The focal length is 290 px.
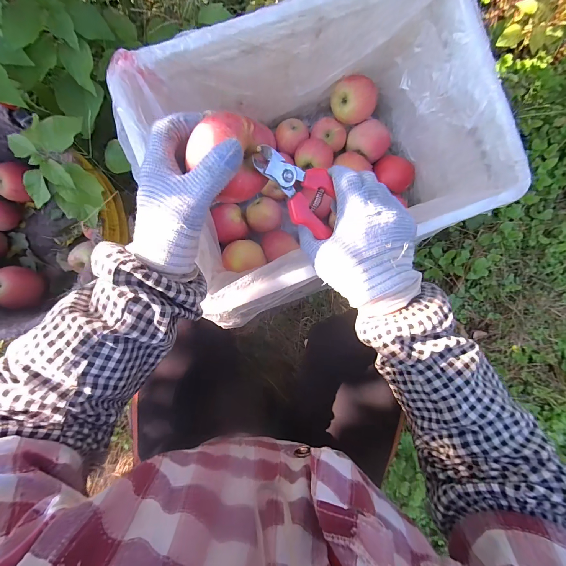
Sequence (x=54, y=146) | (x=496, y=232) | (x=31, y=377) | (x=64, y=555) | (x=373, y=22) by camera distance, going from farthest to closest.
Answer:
(x=496, y=232) → (x=373, y=22) → (x=54, y=146) → (x=31, y=377) → (x=64, y=555)

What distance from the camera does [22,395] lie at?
229 mm

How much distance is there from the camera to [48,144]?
0.37 m

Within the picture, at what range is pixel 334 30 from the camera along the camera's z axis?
422 mm

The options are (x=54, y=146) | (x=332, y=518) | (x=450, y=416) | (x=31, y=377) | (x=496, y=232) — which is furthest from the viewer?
(x=496, y=232)

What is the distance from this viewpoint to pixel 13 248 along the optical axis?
61.6 cm

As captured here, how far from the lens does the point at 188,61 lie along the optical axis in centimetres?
38.4

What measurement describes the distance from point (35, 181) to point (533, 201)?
876mm

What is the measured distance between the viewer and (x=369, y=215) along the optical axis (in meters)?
0.25

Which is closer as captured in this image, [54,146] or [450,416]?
[450,416]

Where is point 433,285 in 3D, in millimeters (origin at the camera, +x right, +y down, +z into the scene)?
(147, 3, 283)

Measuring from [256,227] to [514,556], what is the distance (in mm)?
545

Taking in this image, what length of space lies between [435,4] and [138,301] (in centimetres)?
56.4

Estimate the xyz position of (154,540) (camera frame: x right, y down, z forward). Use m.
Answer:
(-0.070, 0.141, 0.158)

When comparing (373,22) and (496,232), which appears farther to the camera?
(496,232)

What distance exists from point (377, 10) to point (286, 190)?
14.28 inches

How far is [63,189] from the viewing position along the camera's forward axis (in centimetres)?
39.1

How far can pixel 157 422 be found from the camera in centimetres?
39.6

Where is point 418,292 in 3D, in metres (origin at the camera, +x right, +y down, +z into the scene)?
(0.127, 0.009, 0.270)

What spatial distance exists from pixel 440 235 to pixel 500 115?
279 millimetres

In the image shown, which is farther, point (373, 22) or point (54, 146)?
point (373, 22)

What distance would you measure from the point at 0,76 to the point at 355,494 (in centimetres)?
64.3

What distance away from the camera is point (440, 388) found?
261 mm
